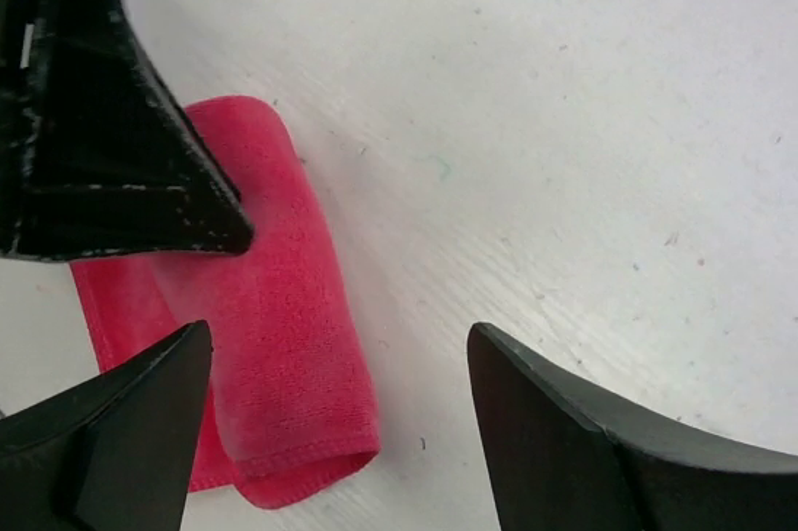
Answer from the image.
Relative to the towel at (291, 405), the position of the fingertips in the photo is higher.
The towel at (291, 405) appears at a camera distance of 8 inches.
